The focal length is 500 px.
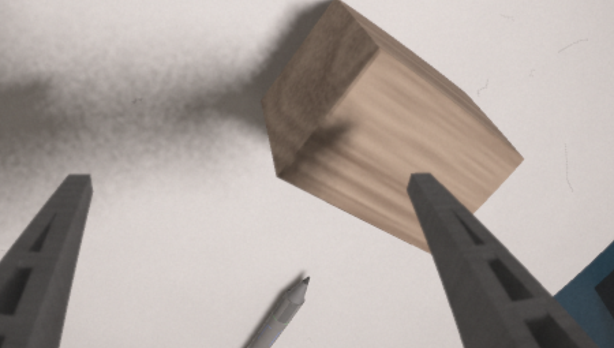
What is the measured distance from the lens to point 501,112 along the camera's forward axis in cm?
19.6

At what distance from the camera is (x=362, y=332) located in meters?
0.268

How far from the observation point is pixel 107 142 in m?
0.172

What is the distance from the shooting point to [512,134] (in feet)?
0.670

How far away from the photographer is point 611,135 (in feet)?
0.716

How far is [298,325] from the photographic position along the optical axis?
255mm

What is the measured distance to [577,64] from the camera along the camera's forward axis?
19.0 cm

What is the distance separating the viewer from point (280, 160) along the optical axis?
0.457 ft
